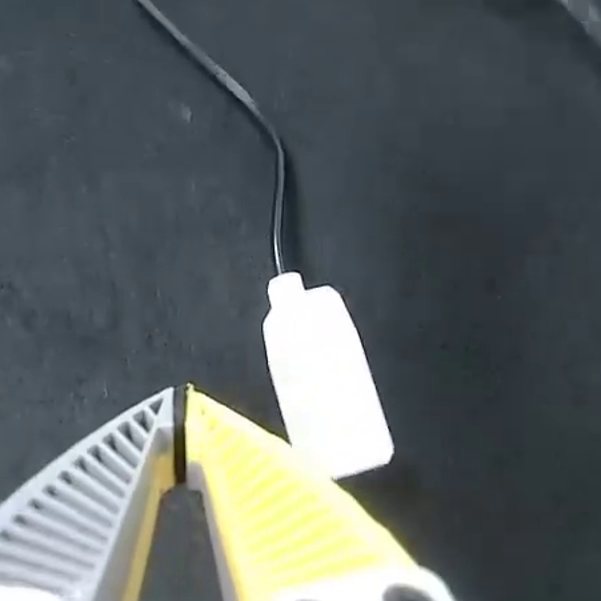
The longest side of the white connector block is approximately 0.059 m.
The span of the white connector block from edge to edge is 0.026 m.
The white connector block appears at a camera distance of 0.161 m.
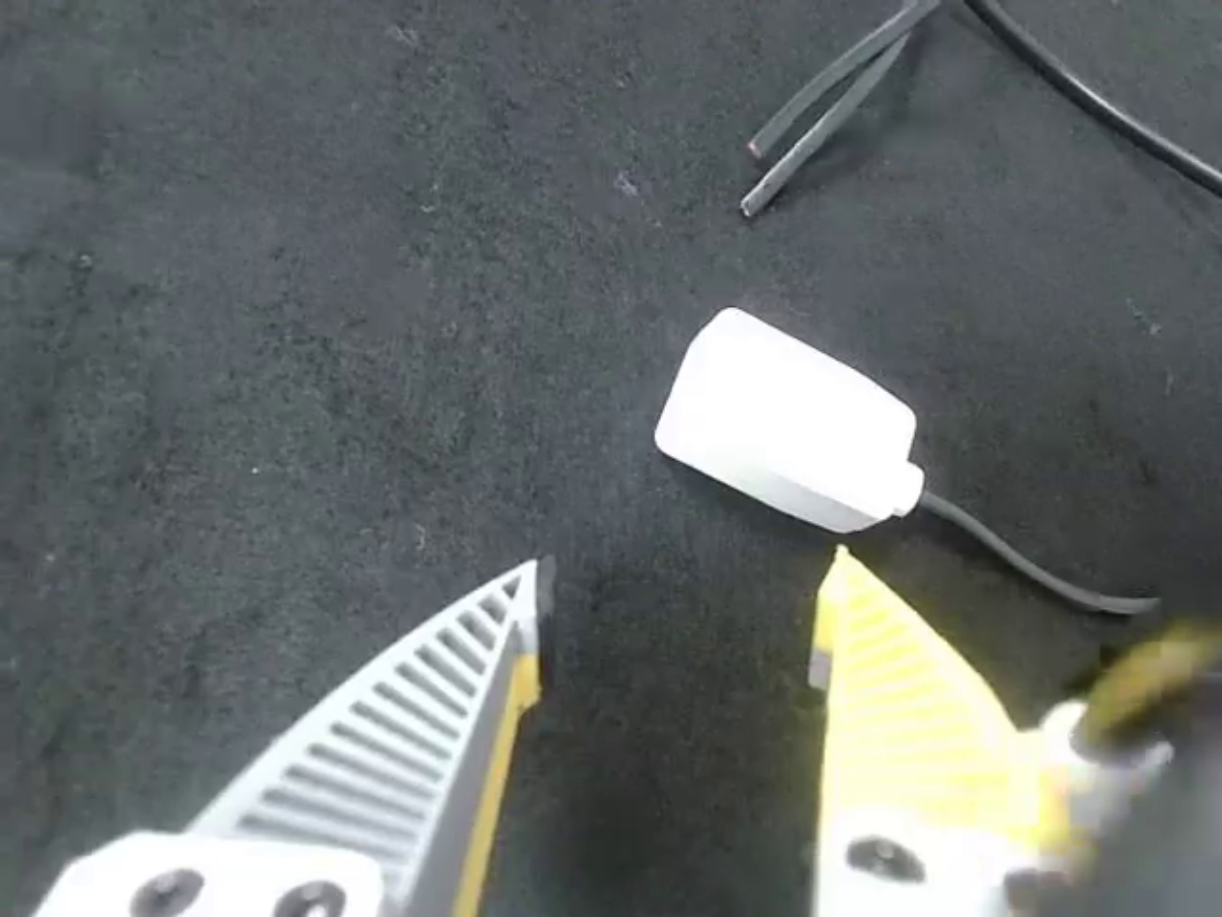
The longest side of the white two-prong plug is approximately 0.056 m.
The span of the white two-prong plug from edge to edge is 0.033 m.
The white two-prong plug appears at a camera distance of 0.174 m.
